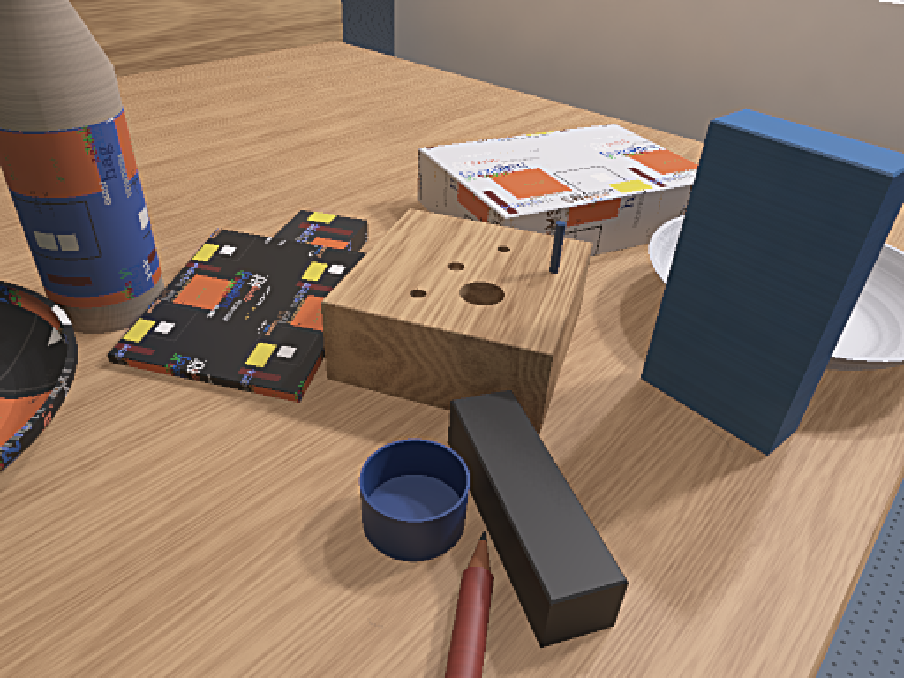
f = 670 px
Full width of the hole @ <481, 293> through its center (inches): 0.8 inches
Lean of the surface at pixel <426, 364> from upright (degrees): 0 deg
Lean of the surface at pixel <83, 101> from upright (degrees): 0 deg
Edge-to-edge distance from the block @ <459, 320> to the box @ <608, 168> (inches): 0.7 inches
